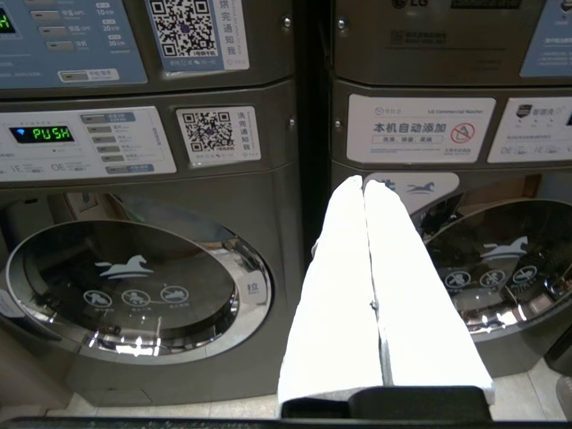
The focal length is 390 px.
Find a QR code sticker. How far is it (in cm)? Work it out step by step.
Position in the image: (182, 16)
Edge pixels: (157, 28), (214, 28)
Size in pixels = 214 − 157 = 57 px
Actual size ≈ 6.0 cm
Depth = focal length × actual size ÷ size in pixels = 390 × 6.0 ÷ 57 = 41.1 cm
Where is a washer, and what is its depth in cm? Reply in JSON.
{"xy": [124, 245], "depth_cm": 67.5}
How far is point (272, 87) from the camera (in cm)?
49.4
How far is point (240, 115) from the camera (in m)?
0.509
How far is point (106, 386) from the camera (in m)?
1.053
